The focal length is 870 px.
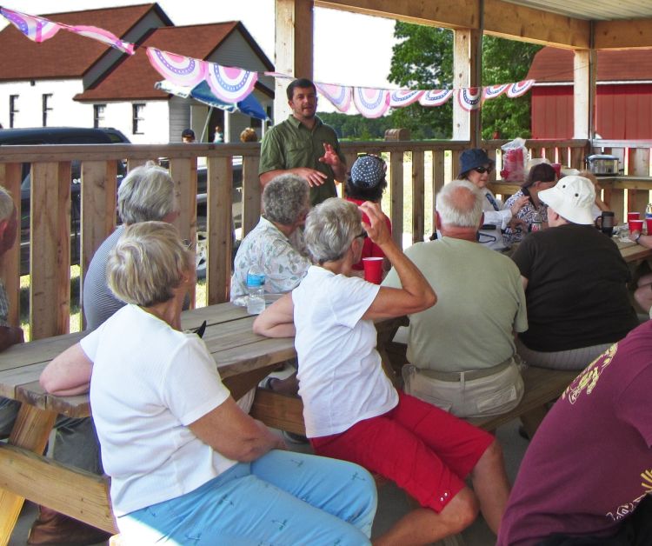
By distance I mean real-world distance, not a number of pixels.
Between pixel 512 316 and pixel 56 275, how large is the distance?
84.5 inches

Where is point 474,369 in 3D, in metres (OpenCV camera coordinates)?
(0.54, 0.35, 3.16)

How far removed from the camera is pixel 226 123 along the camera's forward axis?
26328 millimetres

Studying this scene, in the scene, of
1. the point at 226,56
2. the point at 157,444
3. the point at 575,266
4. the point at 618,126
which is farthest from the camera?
the point at 226,56

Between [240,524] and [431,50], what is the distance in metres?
38.5

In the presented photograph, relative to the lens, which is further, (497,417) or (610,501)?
(497,417)

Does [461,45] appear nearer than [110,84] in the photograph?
Yes

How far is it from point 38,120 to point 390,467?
36512 millimetres

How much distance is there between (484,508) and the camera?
2.85m

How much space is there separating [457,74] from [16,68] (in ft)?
107

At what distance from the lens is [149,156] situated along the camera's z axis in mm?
4461

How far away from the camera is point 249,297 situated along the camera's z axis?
3609 mm

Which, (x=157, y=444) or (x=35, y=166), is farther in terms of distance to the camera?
(x=35, y=166)

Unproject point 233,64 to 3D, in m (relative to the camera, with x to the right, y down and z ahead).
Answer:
(-3.71, -8.35, 35.06)

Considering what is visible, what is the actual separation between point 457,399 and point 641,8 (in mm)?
7336

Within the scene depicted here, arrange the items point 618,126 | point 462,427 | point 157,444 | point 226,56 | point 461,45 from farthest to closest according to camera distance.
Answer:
point 226,56 > point 618,126 > point 461,45 > point 462,427 > point 157,444

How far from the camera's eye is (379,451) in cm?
270

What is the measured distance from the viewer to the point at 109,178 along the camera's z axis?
430 centimetres

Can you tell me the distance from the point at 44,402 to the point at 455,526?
1.25 meters

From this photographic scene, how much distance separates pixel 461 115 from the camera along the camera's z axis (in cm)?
782

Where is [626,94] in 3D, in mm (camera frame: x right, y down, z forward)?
(7927, -4715, 23062)

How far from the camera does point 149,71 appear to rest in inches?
1384

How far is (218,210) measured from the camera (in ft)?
16.3
